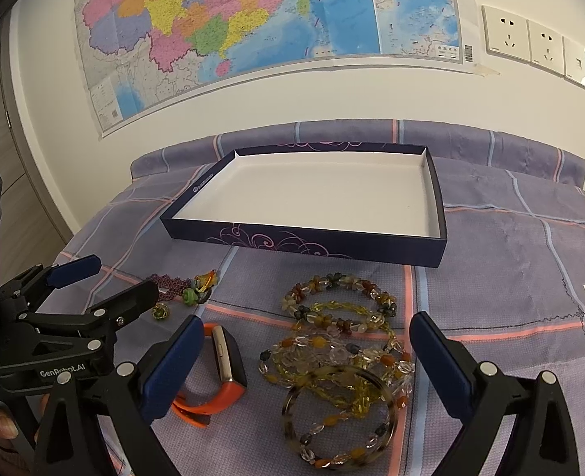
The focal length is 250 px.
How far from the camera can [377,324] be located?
151 millimetres

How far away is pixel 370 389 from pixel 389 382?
0.012 meters

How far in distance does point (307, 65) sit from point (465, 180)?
298mm

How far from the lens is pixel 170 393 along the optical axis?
6.9cm

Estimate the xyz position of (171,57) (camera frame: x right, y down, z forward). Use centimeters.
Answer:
(-25.5, -37.4, 37.8)

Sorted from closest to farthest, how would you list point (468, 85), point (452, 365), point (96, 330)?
point (452, 365), point (96, 330), point (468, 85)

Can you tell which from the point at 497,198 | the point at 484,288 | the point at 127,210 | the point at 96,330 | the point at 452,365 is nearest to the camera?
the point at 452,365

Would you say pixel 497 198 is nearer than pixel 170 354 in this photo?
No

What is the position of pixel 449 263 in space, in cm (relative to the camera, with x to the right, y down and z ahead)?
(12.9, 2.0, 17.8)

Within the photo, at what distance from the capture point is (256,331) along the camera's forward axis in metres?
0.172

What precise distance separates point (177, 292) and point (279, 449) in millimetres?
163

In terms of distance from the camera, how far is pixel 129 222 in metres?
0.346

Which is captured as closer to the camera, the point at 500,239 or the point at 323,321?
the point at 323,321

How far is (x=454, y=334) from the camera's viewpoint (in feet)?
0.437

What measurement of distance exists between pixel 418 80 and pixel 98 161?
94.6 cm

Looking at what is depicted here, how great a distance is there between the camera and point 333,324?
0.515 ft

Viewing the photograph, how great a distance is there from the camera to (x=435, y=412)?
0.100m

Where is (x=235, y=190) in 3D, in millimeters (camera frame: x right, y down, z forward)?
(-80, -66, 340)

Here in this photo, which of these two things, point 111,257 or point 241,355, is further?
point 111,257

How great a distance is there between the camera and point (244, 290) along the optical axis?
0.204 metres

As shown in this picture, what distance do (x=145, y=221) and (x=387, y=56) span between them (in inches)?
17.56

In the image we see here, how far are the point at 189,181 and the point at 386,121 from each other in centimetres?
34.3

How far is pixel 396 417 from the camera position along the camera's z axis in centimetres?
9.3
